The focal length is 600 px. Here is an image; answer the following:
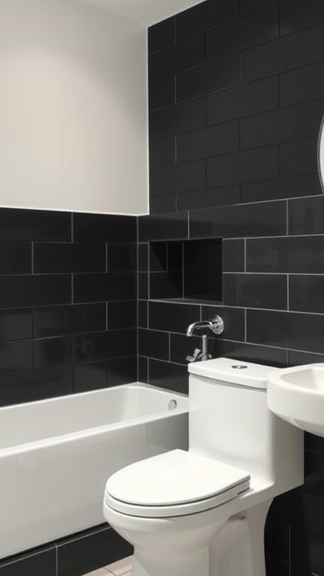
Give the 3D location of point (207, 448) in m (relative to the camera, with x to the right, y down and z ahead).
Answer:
(0.19, 0.65, 2.42)

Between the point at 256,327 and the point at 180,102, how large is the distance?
1.27 m

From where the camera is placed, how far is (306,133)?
249 cm

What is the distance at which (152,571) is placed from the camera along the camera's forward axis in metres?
2.01

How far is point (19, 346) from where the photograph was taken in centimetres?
288

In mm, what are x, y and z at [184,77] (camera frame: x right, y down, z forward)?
(116, -1074, 3099)

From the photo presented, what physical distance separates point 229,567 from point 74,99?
7.53ft

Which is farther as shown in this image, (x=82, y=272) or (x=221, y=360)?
(x=82, y=272)

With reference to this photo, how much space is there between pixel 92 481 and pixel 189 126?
1.79 m

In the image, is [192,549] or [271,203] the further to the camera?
[271,203]

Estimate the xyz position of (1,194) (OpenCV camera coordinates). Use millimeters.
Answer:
(-752, -439, 2819)

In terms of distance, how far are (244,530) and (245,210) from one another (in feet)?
4.44

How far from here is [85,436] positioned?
8.14ft

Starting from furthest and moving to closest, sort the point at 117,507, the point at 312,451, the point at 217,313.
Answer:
the point at 217,313 → the point at 312,451 → the point at 117,507

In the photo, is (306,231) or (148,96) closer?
(306,231)

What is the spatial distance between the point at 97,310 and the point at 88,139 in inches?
35.4

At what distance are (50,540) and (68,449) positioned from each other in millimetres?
370

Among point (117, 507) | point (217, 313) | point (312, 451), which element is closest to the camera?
point (117, 507)

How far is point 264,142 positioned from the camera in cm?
268

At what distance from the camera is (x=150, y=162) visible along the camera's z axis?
337cm

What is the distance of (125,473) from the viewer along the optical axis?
2.11 metres

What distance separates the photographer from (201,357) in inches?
113

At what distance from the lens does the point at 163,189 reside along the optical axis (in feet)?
10.7
